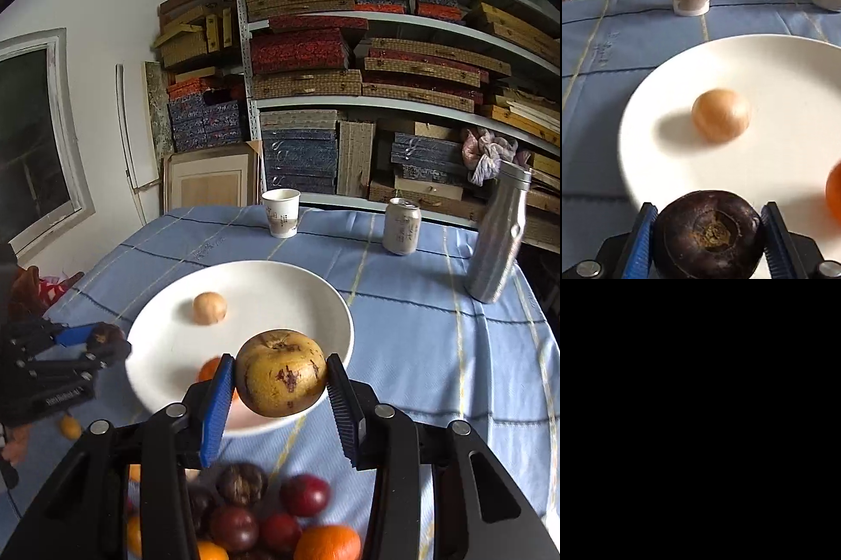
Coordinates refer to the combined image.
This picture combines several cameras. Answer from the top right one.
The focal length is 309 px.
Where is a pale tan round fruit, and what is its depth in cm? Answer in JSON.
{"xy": [721, 115], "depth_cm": 22.5}
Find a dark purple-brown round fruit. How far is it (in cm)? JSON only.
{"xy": [706, 249], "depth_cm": 10.0}
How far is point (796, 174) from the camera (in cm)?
21.9
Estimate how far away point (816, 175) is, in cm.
21.8
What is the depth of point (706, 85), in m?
0.284
